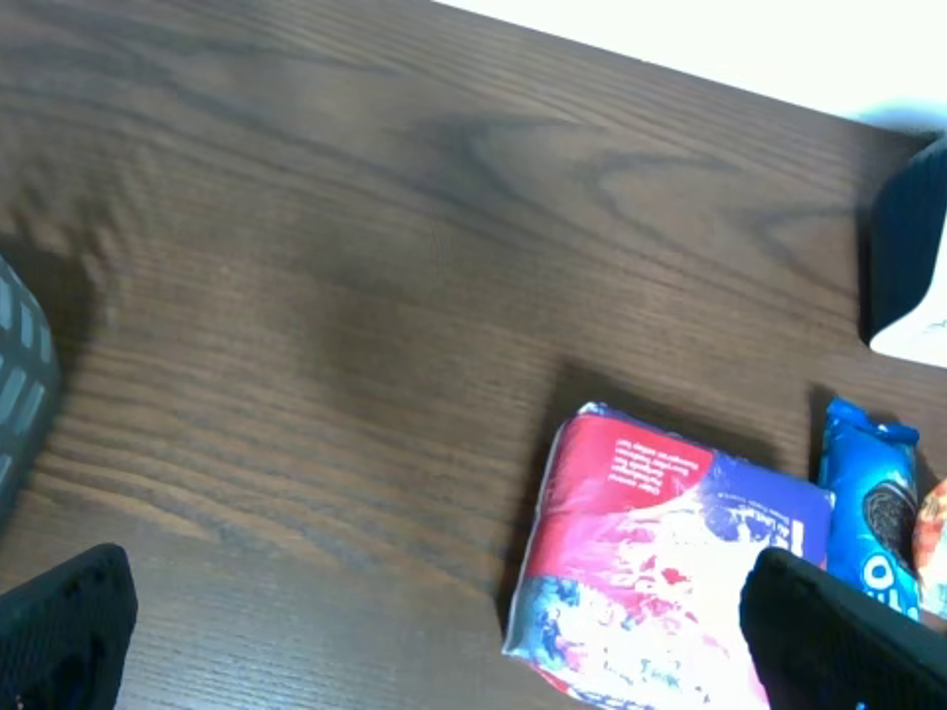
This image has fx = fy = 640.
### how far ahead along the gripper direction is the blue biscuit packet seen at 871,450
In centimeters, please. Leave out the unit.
21.0

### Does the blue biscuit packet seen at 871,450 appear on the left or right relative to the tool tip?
right

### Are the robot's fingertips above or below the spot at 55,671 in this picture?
above

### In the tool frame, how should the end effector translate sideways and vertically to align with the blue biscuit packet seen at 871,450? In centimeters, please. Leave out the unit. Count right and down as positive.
(23.1, 12.1)

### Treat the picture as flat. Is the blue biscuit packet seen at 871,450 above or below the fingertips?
above

